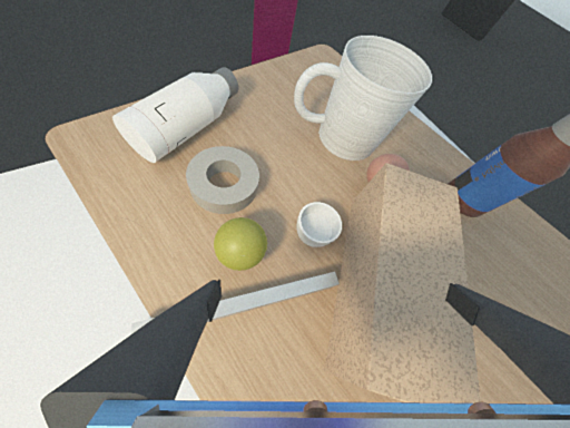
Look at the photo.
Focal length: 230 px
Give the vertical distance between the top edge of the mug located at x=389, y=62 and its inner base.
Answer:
93 mm.
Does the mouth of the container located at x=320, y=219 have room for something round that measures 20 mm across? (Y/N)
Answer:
Y.
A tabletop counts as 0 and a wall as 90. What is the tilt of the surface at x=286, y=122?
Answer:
0 degrees.
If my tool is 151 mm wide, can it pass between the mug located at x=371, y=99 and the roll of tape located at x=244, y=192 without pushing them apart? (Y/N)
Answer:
N.
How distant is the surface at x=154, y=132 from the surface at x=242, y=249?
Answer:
131 mm.
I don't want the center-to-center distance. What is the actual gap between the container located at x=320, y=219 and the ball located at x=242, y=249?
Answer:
33 mm.
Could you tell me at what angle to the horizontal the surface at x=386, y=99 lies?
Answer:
86 degrees.
